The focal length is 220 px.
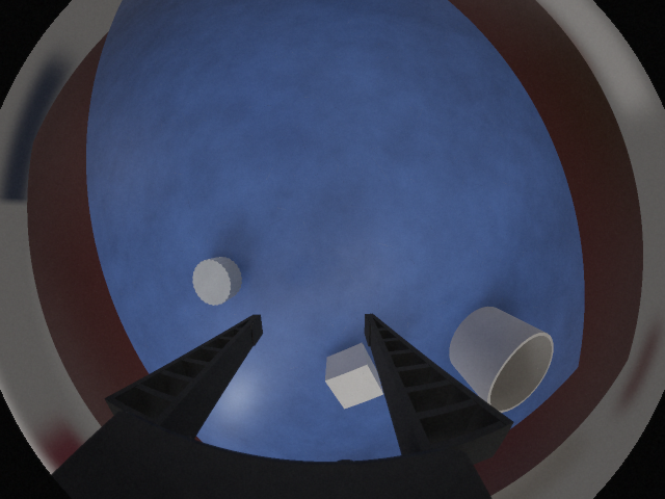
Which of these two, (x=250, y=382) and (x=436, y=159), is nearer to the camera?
(x=436, y=159)

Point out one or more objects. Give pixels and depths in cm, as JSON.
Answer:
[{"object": "mug", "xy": [490, 351], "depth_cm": 14.5}, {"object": "cap", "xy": [216, 280], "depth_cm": 18.2}, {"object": "block", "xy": [352, 376], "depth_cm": 17.0}]

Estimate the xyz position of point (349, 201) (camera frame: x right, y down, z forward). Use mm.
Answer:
(16, -44, 201)

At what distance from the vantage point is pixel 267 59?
19.0 cm

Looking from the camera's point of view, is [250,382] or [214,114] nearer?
[214,114]

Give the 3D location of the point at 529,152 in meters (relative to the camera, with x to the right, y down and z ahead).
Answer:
(0.254, -0.125, 0.191)

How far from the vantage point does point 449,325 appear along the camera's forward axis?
208 mm

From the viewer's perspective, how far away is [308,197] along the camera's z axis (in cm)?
20.1

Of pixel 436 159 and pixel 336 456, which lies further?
pixel 336 456

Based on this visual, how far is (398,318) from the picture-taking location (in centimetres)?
20.8

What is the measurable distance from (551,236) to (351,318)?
28.6cm

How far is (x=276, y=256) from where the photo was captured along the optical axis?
0.205m

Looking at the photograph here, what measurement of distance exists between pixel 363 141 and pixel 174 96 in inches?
10.15

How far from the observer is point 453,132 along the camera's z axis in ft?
0.633

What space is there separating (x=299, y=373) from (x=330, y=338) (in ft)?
0.186

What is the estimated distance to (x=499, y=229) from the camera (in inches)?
7.84

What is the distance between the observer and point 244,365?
0.705 ft

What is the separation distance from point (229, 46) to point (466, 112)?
1.020 ft
